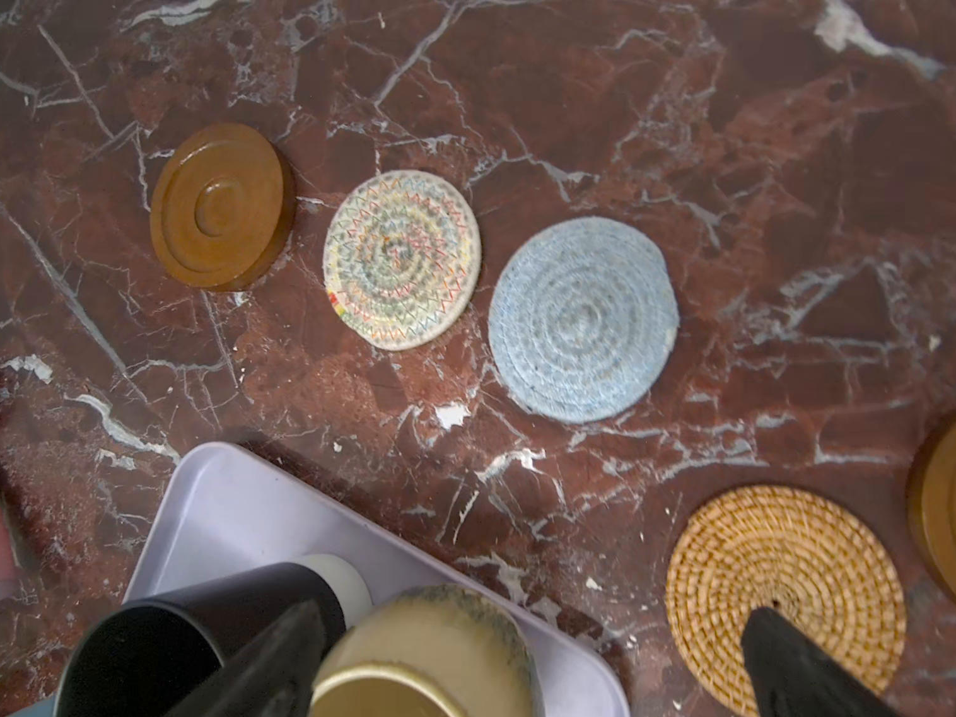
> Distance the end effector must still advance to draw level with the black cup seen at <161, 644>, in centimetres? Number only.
6.3
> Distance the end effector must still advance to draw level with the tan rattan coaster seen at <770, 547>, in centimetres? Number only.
9.1
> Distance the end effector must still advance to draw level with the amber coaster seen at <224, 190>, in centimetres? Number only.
26.1
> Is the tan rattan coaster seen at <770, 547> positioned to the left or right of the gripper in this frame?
right
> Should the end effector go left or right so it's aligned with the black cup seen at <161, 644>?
left
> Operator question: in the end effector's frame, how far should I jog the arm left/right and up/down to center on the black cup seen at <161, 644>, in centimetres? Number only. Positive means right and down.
-16.5, 10.1
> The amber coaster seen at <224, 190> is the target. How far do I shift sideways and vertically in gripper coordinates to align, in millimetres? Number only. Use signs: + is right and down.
-206, -65
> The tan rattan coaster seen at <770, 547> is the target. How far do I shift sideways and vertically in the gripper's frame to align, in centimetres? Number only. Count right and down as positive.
12.4, 7.6
